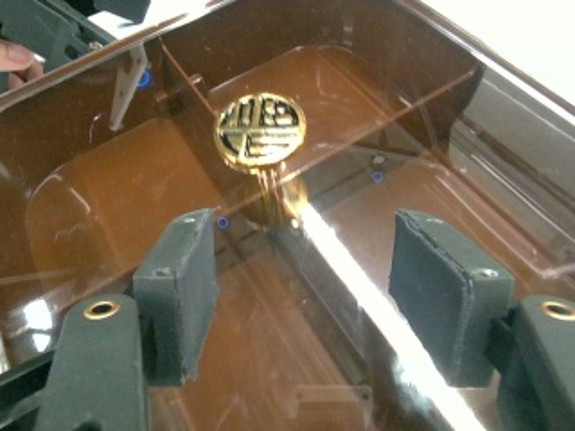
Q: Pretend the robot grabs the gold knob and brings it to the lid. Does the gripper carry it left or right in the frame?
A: left
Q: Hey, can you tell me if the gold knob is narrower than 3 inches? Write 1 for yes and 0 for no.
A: 1
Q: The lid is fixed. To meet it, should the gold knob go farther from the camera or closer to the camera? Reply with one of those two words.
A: farther
